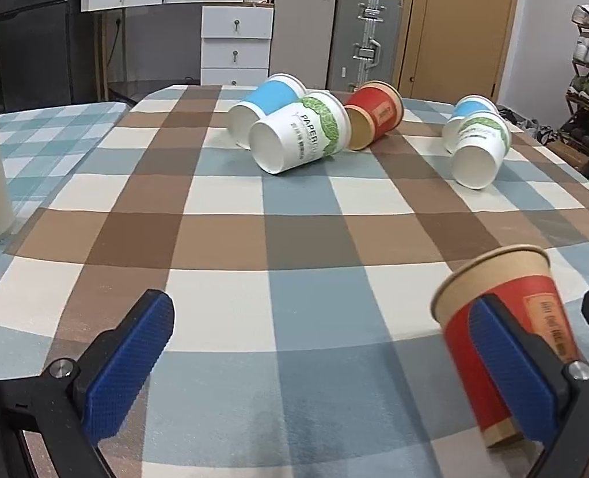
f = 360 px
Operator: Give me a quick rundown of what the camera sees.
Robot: Several paper cups are lying on or leaning over a table with a checked covering, and two blue-padded gripper fingers reach in from the bottom. A white drawer unit, a grey cabinet and a brown door are in the background. Items on a rack are partly visible at the right edge.
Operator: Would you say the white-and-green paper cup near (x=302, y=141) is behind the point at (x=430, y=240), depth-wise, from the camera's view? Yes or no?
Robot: Yes.
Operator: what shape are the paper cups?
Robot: They're round and tapered, wider at the rim than at the base.
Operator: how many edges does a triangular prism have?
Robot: A triangular prism has nine edges.
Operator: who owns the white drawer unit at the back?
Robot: Can't tell from the photo.
